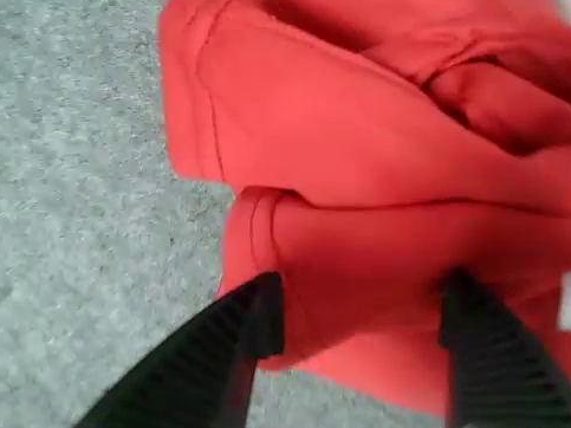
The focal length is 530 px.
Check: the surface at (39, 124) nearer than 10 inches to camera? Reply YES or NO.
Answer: YES.
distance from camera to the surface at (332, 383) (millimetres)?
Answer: Estimated at 224 millimetres.
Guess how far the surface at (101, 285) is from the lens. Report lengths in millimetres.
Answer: The surface at (101, 285) sits about 220 millimetres away.
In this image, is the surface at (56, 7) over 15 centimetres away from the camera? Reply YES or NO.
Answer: YES.
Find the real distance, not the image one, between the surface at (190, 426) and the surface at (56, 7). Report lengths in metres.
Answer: The distance is about 0.173 metres.
